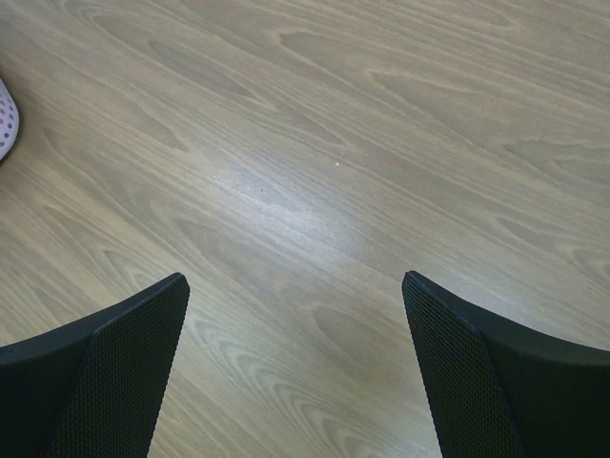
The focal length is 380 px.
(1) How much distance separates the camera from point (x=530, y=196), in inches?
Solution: 11.7 inches
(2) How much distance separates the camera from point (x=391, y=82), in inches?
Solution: 13.6 inches
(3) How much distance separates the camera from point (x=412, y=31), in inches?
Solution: 13.9 inches
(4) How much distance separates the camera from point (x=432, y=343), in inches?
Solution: 4.6 inches
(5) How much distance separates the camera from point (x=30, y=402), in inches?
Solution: 2.6 inches
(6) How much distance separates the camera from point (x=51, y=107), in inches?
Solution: 17.1 inches
